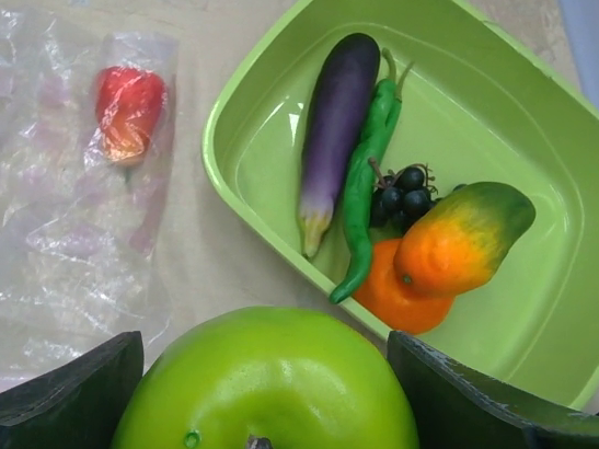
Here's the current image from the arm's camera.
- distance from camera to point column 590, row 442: 6cm.
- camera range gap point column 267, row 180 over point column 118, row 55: 7cm.
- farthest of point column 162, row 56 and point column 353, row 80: Point column 353, row 80.
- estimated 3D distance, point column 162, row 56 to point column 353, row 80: 16cm.
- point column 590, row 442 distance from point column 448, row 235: 28cm.
